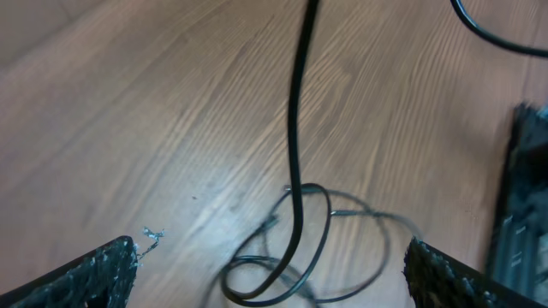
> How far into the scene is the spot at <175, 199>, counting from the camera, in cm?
36.4
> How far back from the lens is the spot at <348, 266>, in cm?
35.9
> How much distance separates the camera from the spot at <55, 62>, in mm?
425
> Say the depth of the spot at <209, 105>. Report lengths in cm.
43.2
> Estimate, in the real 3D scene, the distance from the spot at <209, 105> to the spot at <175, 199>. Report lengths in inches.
6.1
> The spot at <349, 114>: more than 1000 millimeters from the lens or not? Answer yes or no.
no
